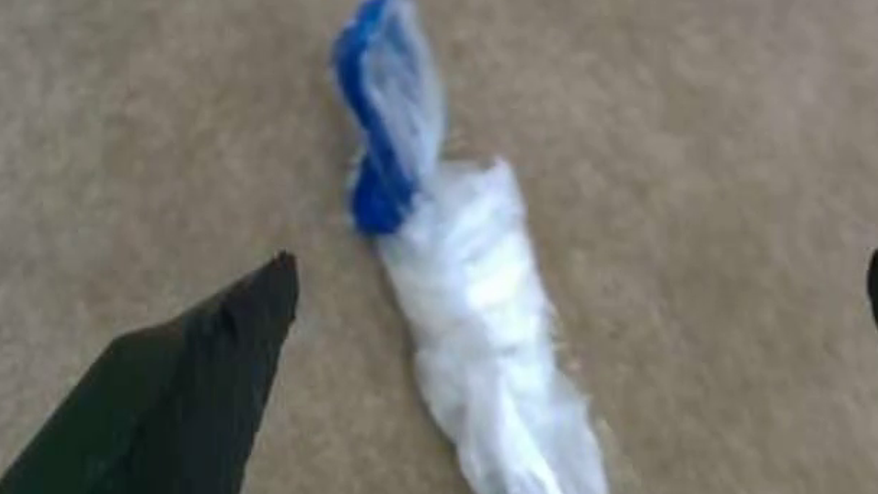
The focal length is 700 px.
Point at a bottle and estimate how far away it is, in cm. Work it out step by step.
Pixel: (485, 369)
Opposite edges: (394, 294), (530, 240)
Size in the image = √((530 − 394)² + (294 − 240)²) = 146 px
Actual size ≈ 5.7 cm
Depth = focal length × actual size ÷ size in the image = 700 × 5.7 ÷ 146 = 27.3 cm
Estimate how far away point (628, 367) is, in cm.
32.3
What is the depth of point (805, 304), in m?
0.385
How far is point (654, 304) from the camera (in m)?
0.341
